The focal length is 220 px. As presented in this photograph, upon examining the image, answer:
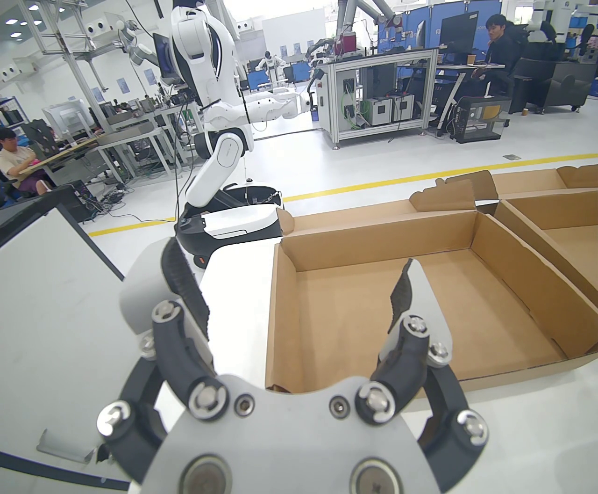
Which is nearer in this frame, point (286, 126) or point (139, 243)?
point (139, 243)

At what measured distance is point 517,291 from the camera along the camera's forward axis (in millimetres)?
270

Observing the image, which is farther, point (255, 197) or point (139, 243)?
point (139, 243)

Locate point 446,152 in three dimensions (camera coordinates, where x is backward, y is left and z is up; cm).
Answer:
(-222.4, -160.2, 100.2)

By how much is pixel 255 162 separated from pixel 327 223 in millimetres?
2594

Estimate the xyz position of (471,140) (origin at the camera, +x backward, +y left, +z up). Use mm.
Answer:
(-2374, -2015, 1223)

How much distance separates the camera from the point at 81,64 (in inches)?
137.01

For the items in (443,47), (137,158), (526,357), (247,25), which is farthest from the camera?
(247,25)

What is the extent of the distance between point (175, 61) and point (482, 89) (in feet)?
10.93

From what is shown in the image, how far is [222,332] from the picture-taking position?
1.099 feet

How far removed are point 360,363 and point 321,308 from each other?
91 millimetres

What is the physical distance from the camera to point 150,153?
335.2 cm

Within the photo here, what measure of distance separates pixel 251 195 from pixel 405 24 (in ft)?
9.96

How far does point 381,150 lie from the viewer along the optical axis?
8.139 feet

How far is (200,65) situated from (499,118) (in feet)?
10.69

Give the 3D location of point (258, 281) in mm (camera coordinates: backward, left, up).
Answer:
(-401, 57, -57)

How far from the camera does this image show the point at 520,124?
2.46 meters

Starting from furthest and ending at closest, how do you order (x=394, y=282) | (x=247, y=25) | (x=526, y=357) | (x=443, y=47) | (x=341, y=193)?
(x=247, y=25), (x=443, y=47), (x=341, y=193), (x=394, y=282), (x=526, y=357)

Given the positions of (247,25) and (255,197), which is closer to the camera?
(255,197)

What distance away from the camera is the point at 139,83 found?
13.083 ft

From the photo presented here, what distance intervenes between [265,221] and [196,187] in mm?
450

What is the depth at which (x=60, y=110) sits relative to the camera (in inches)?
103.51

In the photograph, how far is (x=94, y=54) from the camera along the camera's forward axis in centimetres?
323.6
